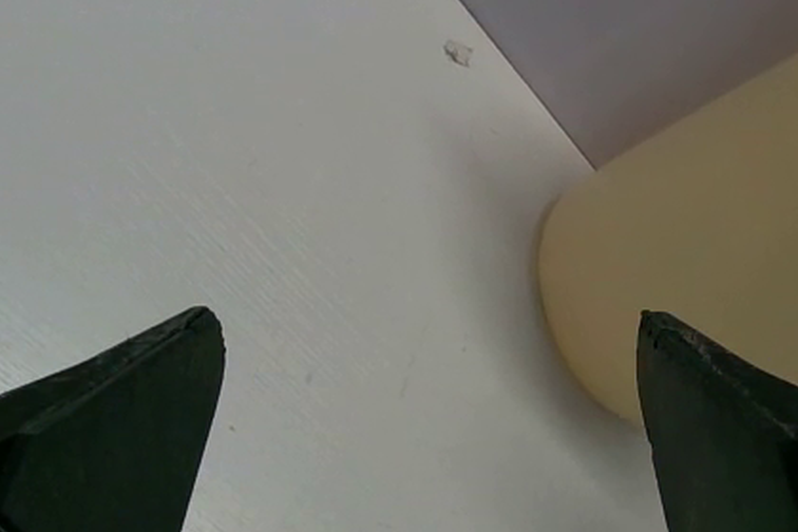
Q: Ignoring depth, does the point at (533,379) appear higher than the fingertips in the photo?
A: No.
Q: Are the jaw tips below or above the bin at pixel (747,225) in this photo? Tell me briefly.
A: In the photo, the jaw tips are below the bin at pixel (747,225).
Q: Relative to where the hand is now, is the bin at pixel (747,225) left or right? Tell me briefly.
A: Right, no doubt.
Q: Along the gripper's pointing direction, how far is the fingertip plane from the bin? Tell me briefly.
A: About 19.1 centimeters along the axis.
